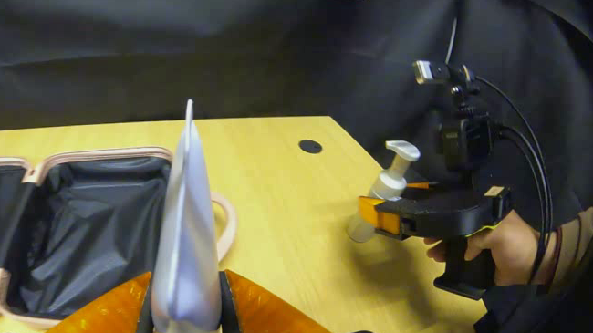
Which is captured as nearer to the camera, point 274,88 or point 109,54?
point 109,54

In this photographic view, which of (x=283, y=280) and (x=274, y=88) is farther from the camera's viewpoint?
(x=274, y=88)

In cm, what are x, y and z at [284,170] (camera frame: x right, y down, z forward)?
(-2.3, 0.8, 55.8)

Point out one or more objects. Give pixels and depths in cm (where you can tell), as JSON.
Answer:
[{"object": "wooden table", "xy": [305, 248], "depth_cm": 41.8}, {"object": "white soft plastic tube", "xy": [186, 248]}]

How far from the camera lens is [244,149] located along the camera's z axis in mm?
579

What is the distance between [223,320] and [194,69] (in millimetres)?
555

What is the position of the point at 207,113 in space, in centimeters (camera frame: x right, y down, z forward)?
(-19.7, -13.6, 61.9)

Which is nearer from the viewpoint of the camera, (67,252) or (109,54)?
(67,252)

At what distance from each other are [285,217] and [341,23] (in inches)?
19.79

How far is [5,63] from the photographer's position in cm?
31.3

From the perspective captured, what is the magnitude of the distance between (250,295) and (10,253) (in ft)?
0.977

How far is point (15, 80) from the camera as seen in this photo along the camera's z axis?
1.142 ft

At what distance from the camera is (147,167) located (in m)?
0.400

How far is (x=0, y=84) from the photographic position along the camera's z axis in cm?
33.1

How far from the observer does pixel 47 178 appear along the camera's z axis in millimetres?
310

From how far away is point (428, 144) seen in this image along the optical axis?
0.880 metres

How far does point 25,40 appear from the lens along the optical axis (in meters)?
0.313

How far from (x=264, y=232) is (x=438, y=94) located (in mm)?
720
